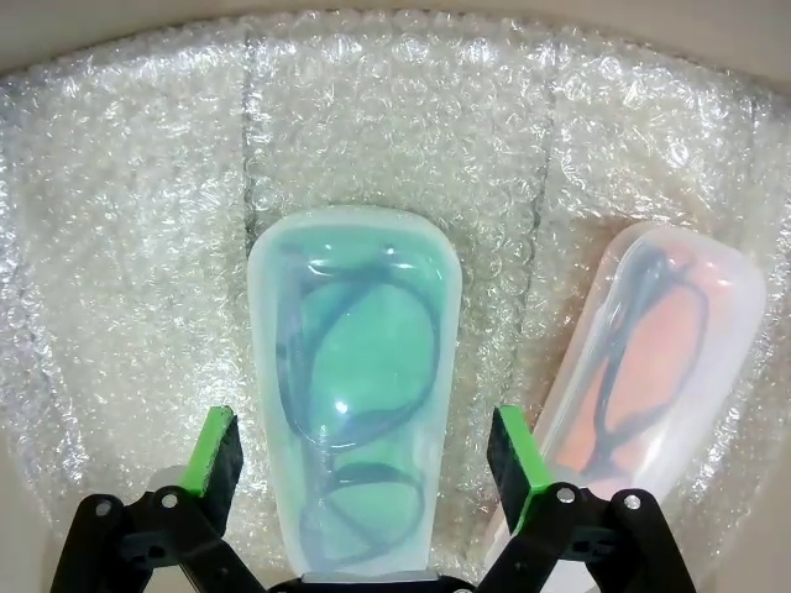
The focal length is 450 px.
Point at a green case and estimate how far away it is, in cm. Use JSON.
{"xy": [352, 371], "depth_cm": 13.5}
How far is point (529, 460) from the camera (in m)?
0.108
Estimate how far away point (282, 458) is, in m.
0.153
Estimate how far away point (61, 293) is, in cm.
14.6
